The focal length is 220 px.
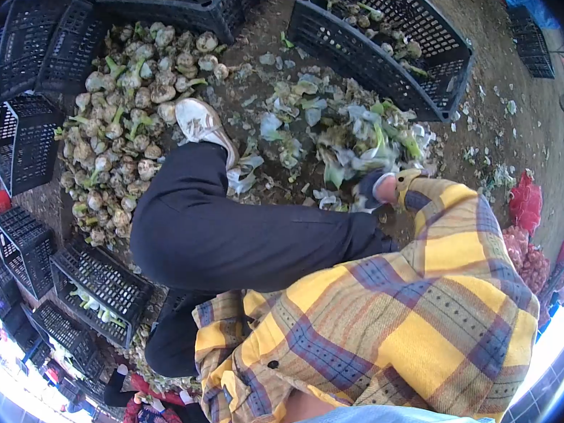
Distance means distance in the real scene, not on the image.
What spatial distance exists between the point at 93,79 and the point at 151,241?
659mm

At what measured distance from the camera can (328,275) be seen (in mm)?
233

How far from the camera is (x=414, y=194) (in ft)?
1.149

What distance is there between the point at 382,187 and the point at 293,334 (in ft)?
1.115

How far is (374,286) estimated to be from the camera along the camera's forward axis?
195 mm

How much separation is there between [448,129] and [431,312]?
79.6cm

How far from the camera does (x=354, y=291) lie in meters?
0.198

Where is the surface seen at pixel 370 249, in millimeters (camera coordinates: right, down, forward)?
(141, 61, 330)

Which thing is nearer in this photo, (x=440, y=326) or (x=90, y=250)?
(x=440, y=326)

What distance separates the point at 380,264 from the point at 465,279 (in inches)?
4.03

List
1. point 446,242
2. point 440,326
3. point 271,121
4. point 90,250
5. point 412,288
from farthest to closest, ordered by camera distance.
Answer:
point 90,250, point 271,121, point 446,242, point 412,288, point 440,326

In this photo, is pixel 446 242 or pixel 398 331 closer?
pixel 398 331

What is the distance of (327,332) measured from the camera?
0.181 m

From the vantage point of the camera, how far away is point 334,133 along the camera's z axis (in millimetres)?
558

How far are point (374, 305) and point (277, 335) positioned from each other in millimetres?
134

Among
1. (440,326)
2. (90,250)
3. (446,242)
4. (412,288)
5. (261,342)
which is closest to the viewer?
(440,326)

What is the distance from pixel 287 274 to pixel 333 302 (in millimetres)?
81

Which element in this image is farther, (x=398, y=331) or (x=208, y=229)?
(x=208, y=229)

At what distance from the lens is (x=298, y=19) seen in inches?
13.97

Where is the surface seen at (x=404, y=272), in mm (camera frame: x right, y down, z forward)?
(122, 61, 190)

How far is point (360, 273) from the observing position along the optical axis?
8.48 inches

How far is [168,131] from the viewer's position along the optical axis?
0.575 meters

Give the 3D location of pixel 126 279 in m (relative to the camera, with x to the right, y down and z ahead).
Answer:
(-0.624, 0.279, 0.699)
